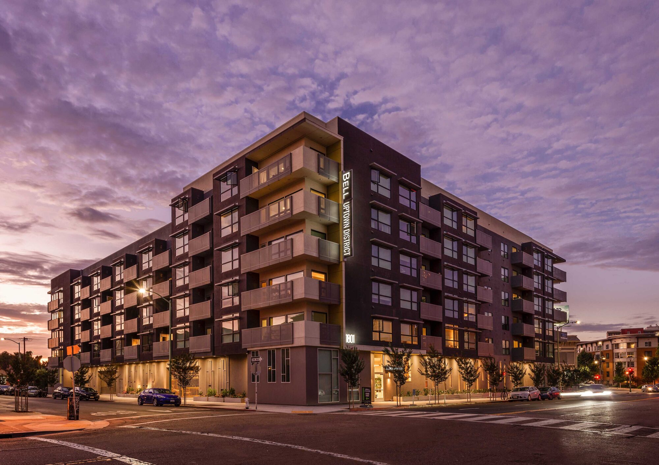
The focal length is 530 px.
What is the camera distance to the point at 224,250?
4716 cm

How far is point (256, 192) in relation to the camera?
4344cm

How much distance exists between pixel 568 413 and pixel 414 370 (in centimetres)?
2242

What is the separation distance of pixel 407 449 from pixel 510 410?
18.7m

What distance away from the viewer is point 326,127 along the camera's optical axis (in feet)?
138

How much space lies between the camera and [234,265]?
45.8 meters

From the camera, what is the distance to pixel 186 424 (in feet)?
71.9

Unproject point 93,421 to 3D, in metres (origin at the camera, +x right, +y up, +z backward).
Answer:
(-11.05, -8.85, -24.61)

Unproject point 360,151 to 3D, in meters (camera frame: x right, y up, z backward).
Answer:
(2.54, 6.67, -43.41)

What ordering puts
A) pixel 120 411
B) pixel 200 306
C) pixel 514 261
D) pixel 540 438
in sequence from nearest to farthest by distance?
pixel 540 438 < pixel 120 411 < pixel 200 306 < pixel 514 261

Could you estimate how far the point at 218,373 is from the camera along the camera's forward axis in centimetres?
4797

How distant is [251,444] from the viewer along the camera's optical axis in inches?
608

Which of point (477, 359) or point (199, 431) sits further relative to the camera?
point (477, 359)

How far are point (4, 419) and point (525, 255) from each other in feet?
201

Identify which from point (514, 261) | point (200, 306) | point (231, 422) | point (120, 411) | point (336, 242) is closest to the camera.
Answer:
point (231, 422)

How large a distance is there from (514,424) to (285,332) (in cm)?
2004

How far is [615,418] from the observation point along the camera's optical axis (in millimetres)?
23625

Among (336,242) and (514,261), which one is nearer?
(336,242)

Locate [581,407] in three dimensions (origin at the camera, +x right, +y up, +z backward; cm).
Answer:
(1524, -1061, -3189)

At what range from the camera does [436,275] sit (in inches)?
1981

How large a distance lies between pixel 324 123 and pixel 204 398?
26.5m

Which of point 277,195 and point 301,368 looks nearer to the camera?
point 301,368

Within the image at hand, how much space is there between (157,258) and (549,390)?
43.6 m
